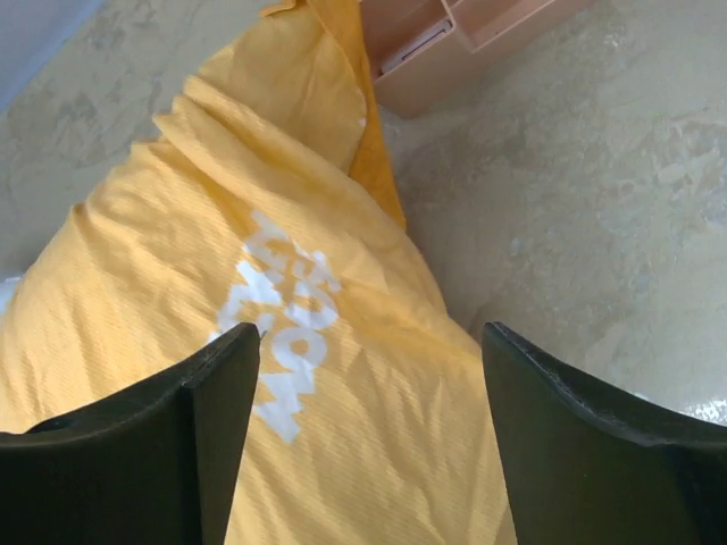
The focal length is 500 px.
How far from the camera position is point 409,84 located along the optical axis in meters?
0.398

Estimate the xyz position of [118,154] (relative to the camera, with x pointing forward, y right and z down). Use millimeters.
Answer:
(630, -310, -149)

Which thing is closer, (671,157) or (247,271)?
(247,271)

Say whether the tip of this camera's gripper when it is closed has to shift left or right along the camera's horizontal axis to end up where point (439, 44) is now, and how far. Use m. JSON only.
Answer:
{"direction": "right", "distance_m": 0.053}

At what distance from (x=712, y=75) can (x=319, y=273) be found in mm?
309

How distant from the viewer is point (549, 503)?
9.2 centimetres

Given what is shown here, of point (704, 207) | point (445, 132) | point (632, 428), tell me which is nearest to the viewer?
point (632, 428)

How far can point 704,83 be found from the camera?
339mm

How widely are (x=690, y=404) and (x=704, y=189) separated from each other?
0.155 m

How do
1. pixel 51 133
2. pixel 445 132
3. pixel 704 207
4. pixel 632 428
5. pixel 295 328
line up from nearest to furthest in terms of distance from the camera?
pixel 632 428, pixel 295 328, pixel 704 207, pixel 445 132, pixel 51 133

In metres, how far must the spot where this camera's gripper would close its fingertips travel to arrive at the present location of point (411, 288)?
0.113

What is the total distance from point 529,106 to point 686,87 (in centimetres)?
10.9

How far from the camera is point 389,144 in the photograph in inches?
17.90

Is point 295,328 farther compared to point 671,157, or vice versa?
point 671,157

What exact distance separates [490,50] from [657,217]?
180 millimetres

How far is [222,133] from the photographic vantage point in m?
0.257

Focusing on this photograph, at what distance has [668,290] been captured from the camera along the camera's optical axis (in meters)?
0.352

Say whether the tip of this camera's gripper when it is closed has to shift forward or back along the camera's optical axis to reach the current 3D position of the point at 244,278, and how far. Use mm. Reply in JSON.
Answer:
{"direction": "forward", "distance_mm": 117}

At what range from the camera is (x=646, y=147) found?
1.171ft

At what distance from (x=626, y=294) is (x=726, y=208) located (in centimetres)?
8.7

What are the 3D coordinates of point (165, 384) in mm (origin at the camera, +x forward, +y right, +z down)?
(97, -39, 22)

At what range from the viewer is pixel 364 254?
0.826ft

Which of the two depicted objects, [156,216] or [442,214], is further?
[442,214]

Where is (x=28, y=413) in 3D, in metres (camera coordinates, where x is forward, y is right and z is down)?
(0.314, -0.213, 0.090)

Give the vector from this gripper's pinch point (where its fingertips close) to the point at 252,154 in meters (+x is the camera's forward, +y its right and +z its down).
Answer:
(0.107, -0.059, -0.077)

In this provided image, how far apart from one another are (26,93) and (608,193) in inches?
30.78

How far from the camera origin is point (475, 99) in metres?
0.416
